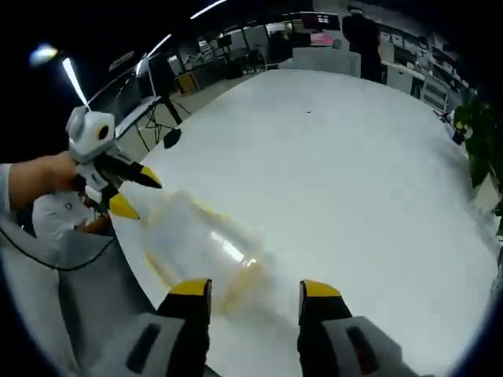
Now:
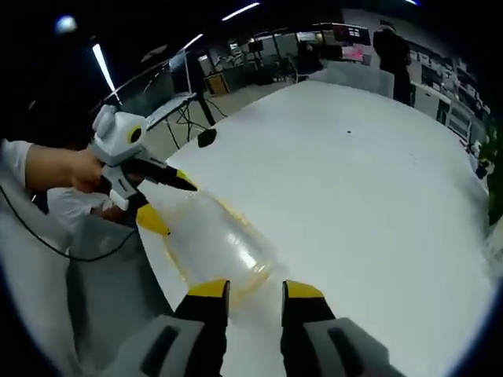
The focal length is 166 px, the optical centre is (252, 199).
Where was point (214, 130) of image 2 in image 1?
[178, 130]
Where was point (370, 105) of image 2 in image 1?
[338, 86]
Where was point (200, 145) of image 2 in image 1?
[166, 146]
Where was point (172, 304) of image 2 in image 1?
[155, 304]
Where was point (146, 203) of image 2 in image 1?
moved
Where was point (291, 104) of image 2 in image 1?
[257, 94]
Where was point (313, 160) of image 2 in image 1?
[277, 145]
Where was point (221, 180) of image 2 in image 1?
[188, 177]
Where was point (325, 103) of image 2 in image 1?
[291, 88]
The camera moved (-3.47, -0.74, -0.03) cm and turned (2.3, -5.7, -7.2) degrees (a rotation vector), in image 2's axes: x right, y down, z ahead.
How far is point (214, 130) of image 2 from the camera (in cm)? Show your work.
Match in image 1: (178, 130)
Lens distortion: too large to triangulate
Estimated depth ≈ 55.1 cm
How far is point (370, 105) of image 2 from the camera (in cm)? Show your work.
Match in image 1: (338, 86)
Lens distortion: too large to triangulate
Estimated depth ≈ 48.8 cm
